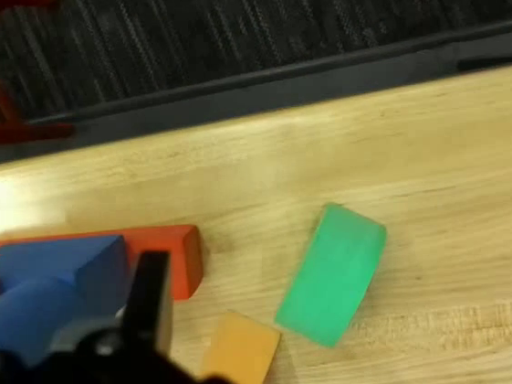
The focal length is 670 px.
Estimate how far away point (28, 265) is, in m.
0.329
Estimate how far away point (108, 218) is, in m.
0.420
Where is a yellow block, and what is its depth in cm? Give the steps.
Pixel: (243, 346)
Opposite edges: (211, 342), (269, 364)
Span in pixels = sqrt((269 - 211)^2 + (364 - 342)^2) = 62 px
Actual span: about 3.8 cm
Depth = focal length * actual span / span in pixels = 670 * 3.8 / 62 = 41.1 cm
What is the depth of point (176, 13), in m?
1.344
